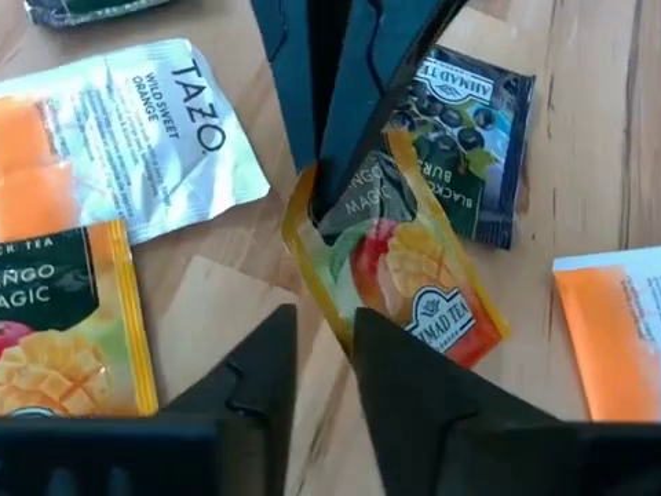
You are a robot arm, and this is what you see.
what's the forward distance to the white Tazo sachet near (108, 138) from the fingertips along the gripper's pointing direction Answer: 2.0 inches
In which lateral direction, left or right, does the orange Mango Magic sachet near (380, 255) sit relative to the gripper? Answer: right
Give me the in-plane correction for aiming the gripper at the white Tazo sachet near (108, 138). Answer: 2.8 inches to the left, 1.6 inches up
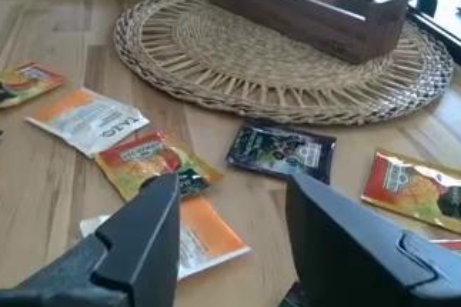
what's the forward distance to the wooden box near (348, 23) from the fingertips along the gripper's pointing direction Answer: 15.1 inches
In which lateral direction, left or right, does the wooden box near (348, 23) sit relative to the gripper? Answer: right
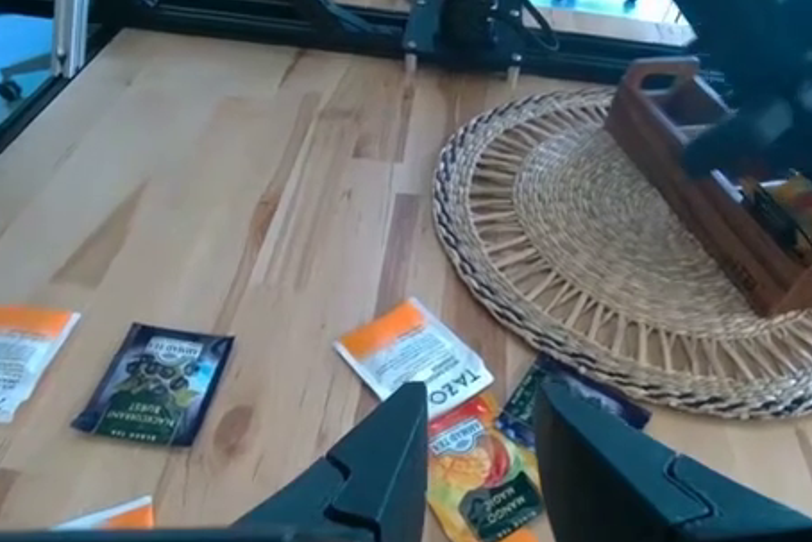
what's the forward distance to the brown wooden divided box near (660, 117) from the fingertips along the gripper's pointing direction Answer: 15.8 inches
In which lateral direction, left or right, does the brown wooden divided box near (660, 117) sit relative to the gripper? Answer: right
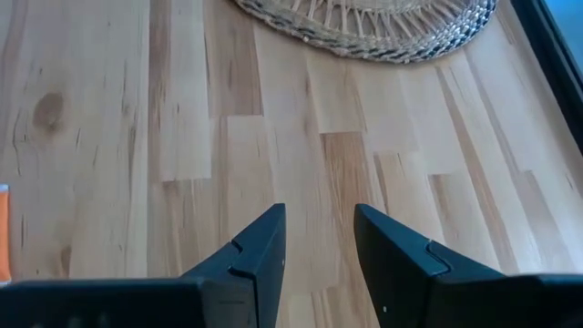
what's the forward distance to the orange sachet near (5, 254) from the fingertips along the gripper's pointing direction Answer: 1.9 inches
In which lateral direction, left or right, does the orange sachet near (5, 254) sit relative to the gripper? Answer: left
